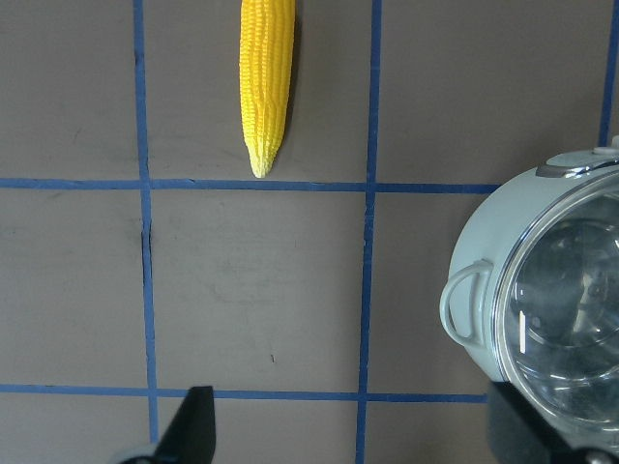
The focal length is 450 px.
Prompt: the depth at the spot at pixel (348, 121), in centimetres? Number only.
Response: 46.3

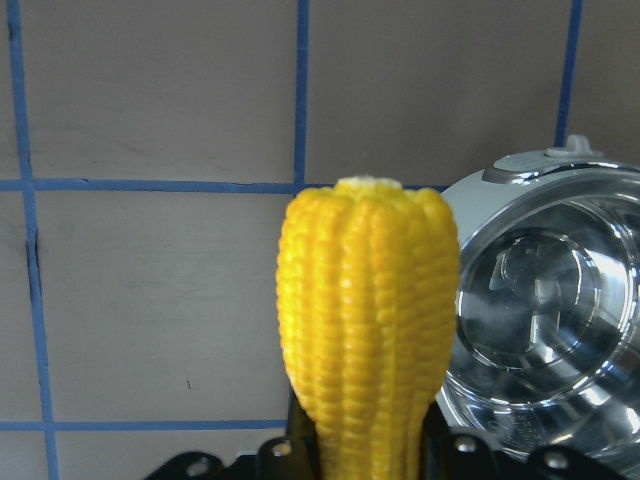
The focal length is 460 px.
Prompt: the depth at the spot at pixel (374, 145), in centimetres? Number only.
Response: 41.9

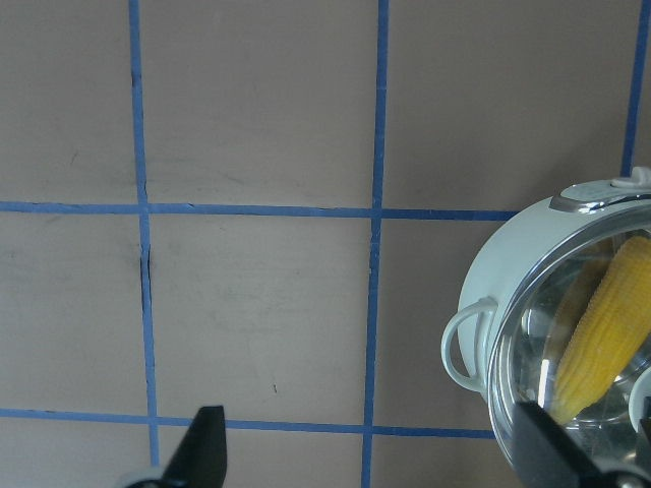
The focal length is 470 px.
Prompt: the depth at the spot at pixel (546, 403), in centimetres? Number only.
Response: 42.4

